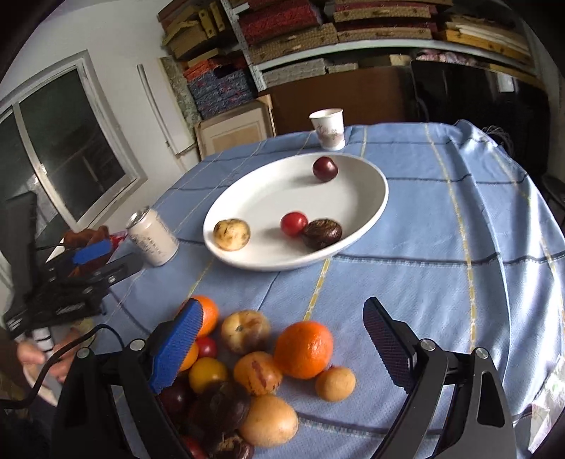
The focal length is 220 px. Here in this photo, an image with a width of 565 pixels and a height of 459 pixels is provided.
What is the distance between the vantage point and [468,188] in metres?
0.225

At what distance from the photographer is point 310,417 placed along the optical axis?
0.125 meters

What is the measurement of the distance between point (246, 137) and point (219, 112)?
0.386 metres

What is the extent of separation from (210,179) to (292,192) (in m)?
0.294

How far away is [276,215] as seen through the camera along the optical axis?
12.36 inches

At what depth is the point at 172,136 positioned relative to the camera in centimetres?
132.4

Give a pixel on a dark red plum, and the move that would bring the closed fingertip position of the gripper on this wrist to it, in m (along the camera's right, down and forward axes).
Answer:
(325, 168), offset (0.063, -0.149, 0.194)

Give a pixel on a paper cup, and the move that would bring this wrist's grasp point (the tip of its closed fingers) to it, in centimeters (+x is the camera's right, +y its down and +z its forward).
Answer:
(328, 129), offset (9.3, -27.0, 27.8)

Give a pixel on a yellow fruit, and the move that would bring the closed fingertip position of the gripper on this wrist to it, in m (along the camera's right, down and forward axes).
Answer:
(231, 234), offset (-0.062, -0.044, 0.120)

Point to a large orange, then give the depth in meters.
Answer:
(304, 349), 0.135 meters

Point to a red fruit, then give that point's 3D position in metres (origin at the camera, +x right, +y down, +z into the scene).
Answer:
(293,223), at (0.011, -0.020, 0.246)

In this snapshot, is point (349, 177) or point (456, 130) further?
point (456, 130)

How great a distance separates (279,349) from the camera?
5.63 inches

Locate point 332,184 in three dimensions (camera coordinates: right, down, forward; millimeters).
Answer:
(76, -88, 327)

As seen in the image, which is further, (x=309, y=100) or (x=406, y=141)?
(x=309, y=100)

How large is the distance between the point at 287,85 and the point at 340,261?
1.270 m

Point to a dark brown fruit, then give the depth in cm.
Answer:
(322, 233), 22.0 cm

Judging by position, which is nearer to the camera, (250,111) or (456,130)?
(456,130)

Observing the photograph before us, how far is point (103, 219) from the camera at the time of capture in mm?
982

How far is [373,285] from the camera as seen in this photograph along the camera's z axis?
0.194m

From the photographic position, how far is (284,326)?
7.57 inches

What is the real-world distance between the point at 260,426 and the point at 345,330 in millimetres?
106
